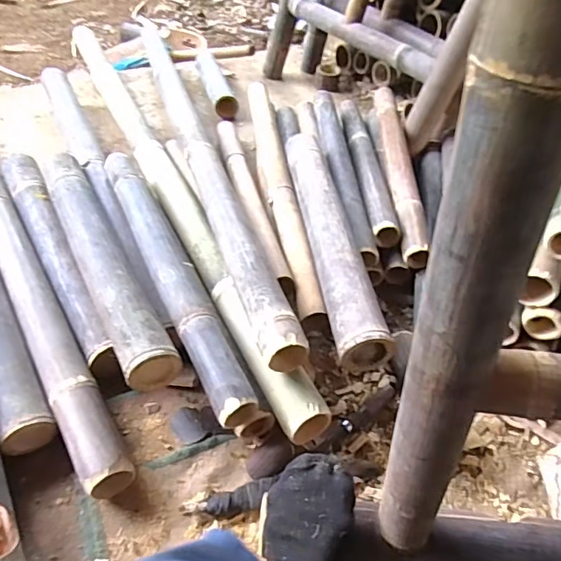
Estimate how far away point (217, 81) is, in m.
1.482
